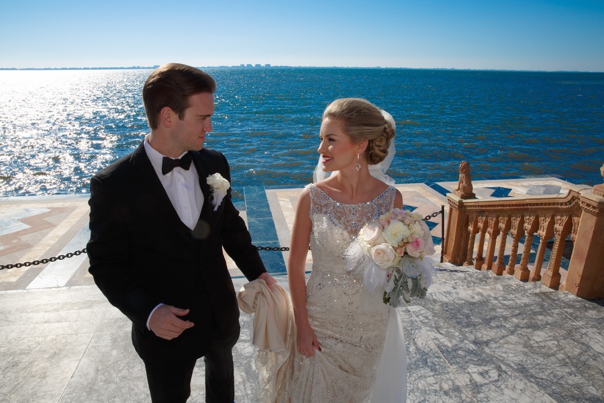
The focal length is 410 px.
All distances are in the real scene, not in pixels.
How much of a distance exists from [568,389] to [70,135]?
3985 centimetres

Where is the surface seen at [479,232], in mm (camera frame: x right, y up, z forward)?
(2732, -470, 6246)

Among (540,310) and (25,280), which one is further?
(25,280)

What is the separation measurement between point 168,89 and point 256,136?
3252cm

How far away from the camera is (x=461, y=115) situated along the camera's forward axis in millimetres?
48250

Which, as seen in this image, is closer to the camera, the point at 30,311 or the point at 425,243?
the point at 425,243

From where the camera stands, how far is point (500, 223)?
5.62 m

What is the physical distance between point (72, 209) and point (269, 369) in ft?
31.3

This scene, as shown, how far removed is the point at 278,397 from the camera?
2.62 metres

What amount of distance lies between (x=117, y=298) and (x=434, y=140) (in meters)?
32.6

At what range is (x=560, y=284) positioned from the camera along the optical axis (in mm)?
4941

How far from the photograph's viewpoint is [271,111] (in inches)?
1983

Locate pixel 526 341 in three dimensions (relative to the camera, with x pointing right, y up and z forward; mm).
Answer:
(1974, -1230, 3568)

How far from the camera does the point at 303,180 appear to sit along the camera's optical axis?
2033 centimetres

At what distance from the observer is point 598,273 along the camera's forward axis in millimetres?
4258

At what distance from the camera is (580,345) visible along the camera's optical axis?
3490 millimetres

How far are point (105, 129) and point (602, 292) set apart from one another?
40.4m

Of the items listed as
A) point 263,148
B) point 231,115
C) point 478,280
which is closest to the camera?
point 478,280

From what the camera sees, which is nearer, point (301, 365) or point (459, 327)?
point (301, 365)

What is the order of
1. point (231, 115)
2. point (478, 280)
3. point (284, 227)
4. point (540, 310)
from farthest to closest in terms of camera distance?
point (231, 115) > point (284, 227) > point (478, 280) > point (540, 310)

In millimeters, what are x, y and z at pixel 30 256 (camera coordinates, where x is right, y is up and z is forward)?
(-5132, -1034, 7672)

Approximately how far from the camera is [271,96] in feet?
233

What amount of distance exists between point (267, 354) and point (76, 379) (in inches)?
66.8
